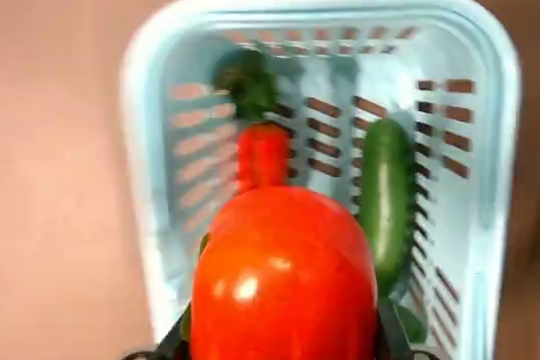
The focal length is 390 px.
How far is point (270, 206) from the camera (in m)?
0.13
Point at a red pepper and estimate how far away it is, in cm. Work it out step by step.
Location: (261, 155)
Opposite edges: (238, 158), (287, 158)
Apparent size = 287 - 238 = 49 px
True size ≈ 4.1 cm
Distance = focal length · true size / apparent size = 390 · 4.1 / 49 = 32.6 cm
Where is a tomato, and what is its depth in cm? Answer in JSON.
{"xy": [283, 302], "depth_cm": 11.5}
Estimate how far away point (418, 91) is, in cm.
32.4
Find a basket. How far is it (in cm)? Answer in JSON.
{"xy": [142, 135], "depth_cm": 20.6}
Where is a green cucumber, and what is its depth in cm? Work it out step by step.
Location: (385, 196)
Opposite edges: (359, 207), (416, 211)
Apparent size = √((416 - 359)² + (211 - 207)²) = 57 px
True size ≈ 4.8 cm
Distance = focal length · true size / apparent size = 390 · 4.8 / 57 = 32.8 cm
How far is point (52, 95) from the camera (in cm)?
35.1
